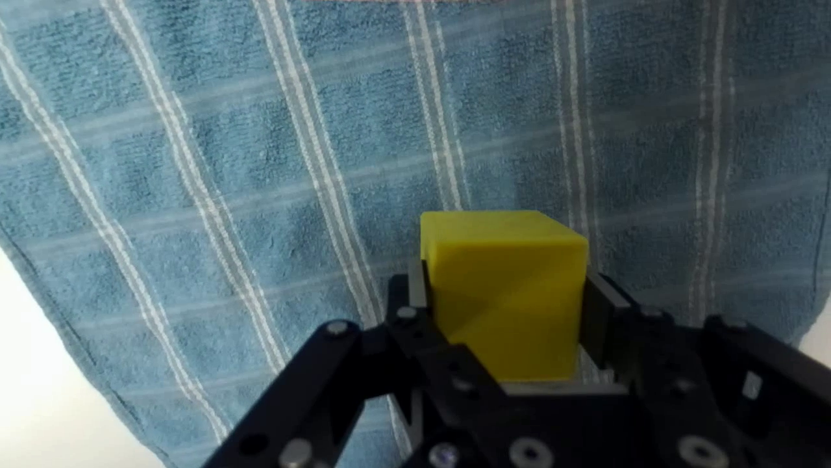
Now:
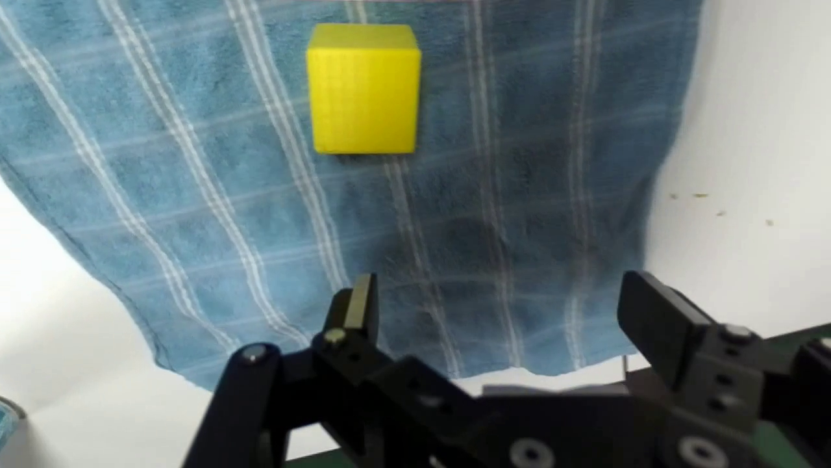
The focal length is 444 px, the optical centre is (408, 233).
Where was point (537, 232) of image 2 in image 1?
hidden
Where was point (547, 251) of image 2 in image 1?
hidden
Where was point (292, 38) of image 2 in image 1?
[377, 205]
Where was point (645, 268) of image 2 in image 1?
hidden
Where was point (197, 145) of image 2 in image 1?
[266, 311]
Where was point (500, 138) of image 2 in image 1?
hidden
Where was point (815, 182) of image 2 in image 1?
out of view
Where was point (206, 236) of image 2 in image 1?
hidden
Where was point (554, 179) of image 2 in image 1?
hidden
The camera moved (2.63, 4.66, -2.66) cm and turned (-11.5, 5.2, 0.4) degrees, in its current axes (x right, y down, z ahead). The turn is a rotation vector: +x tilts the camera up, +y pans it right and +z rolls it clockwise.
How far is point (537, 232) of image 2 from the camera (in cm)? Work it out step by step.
Match in image 1: hidden, so can't triangulate
Estimated depth ~ 31.9 cm
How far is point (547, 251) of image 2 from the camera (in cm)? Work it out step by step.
Match in image 1: hidden, so can't triangulate
Estimated depth ~ 33.0 cm
